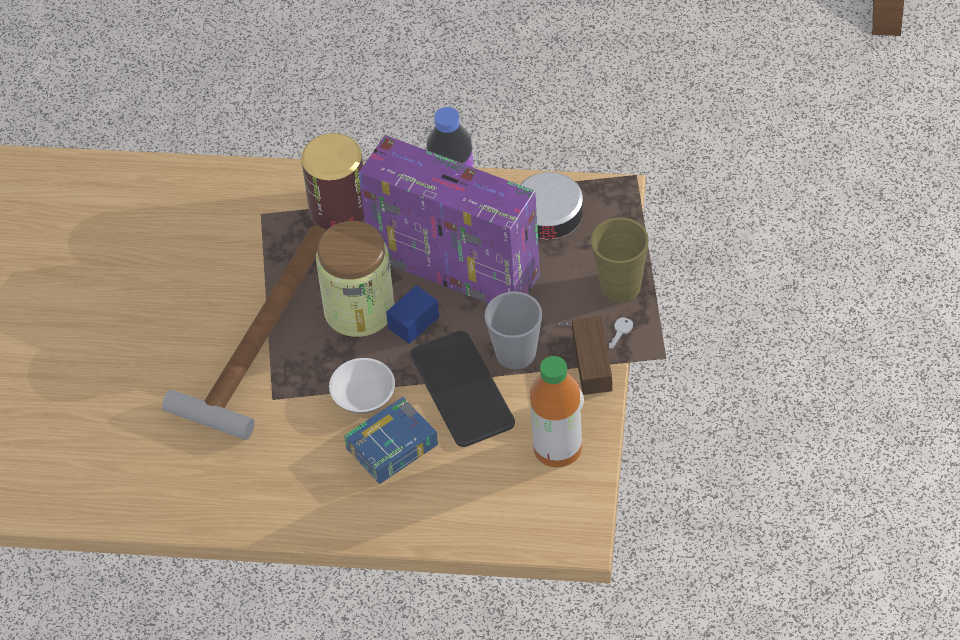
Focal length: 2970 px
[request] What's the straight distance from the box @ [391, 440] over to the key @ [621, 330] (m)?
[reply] roughly 0.32 m
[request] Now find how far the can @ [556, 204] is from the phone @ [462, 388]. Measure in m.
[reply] Around 0.28 m.
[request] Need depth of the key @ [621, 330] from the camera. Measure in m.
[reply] The camera is 3.58 m from the key @ [621, 330].
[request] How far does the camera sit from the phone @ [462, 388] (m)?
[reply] It's 3.53 m away.
